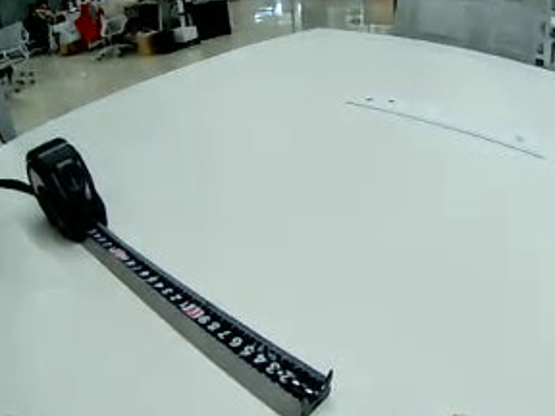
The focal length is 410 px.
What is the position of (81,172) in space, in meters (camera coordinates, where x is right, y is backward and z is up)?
(-0.172, -0.331, 0.034)

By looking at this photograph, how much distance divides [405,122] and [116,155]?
382 millimetres

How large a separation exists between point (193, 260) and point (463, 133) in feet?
1.257

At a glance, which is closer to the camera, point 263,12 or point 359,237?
point 359,237

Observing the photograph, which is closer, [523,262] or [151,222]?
[523,262]

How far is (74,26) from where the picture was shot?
188.90 inches

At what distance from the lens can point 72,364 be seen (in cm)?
22.9

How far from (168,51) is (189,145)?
4.340m

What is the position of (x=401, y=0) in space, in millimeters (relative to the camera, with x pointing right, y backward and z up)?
(390, -1096, 635)

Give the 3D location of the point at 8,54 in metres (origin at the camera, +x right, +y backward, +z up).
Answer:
(-3.384, -4.147, 2.052)

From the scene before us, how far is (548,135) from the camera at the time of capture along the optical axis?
49.0 cm

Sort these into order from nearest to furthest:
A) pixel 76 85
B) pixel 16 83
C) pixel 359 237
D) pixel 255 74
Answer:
pixel 359 237 < pixel 255 74 < pixel 76 85 < pixel 16 83

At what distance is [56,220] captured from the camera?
0.344m

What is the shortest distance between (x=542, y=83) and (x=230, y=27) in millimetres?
4611

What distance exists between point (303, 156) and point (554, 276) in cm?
28.5

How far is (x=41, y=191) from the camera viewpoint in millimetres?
335

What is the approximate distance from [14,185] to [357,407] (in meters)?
0.470

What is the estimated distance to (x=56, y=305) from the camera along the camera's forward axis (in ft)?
0.903

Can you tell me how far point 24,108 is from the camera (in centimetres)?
326.0

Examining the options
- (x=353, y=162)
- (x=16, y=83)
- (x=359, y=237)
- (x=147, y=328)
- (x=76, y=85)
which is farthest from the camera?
(x=16, y=83)

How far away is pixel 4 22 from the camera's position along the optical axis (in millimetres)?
4654

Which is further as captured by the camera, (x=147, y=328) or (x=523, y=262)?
(x=523, y=262)

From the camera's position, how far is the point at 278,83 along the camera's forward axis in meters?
0.687
